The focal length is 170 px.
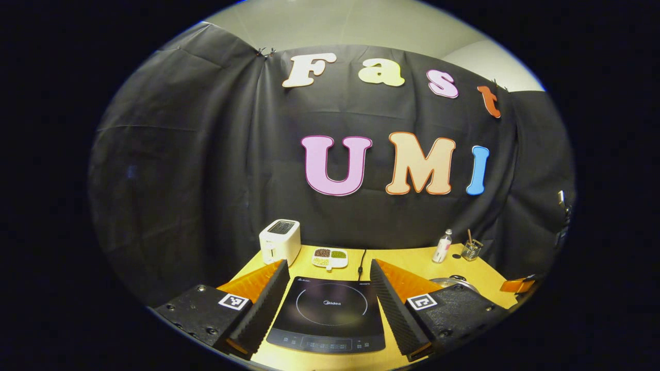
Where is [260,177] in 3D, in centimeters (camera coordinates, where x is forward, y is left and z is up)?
(78.5, 36.0, 6.3)

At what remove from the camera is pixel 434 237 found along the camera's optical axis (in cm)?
71.4

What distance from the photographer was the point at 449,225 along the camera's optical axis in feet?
2.26

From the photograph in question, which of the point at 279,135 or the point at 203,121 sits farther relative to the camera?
the point at 279,135

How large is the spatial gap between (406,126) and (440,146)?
0.19 metres

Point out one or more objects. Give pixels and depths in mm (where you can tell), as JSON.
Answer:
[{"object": "white toaster", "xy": [279, 241], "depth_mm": 554}, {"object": "induction cooktop", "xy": [328, 314]}, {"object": "small divided dish", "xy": [330, 257], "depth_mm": 673}, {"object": "pot", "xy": [452, 281]}, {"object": "small bottle", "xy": [442, 246], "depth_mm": 567}, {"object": "black cord", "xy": [360, 267]}]

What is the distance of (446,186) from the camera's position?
637 millimetres

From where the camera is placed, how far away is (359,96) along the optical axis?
658 mm

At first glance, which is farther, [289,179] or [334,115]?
[289,179]

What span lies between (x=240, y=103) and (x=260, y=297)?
37.00 inches

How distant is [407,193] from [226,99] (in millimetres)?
1007

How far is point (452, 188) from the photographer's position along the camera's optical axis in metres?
0.64

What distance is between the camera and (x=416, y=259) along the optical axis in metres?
0.64

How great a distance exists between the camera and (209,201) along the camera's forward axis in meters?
0.60

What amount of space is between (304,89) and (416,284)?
910 millimetres

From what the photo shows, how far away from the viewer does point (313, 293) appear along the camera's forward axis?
1.314ft

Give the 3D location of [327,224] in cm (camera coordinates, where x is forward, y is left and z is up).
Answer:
(78.7, 1.8, -20.3)

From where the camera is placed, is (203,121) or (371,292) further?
(203,121)
